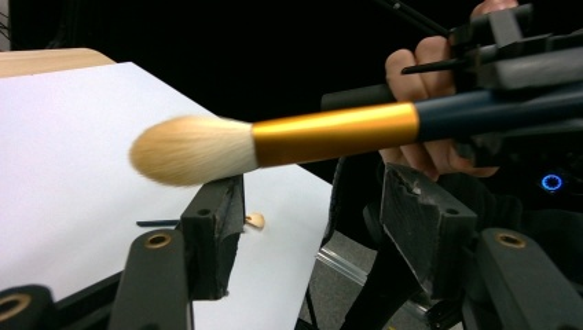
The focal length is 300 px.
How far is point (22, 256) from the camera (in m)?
0.26
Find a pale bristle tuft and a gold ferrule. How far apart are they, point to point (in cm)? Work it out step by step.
Pale bristle tuft: at (193, 150), depth ≈ 8.6 cm
Gold ferrule: at (329, 134), depth ≈ 8.7 cm
Difference in the image plane ≈ 4.0 cm
Depth difference = 8.7 - 8.6 = 0.1 cm
Distance = √(difference in the image plane² + depth difference²) = √(4.0² + 0.1²) = 4.0 cm
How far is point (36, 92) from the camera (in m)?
0.41
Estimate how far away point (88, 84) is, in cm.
48.6
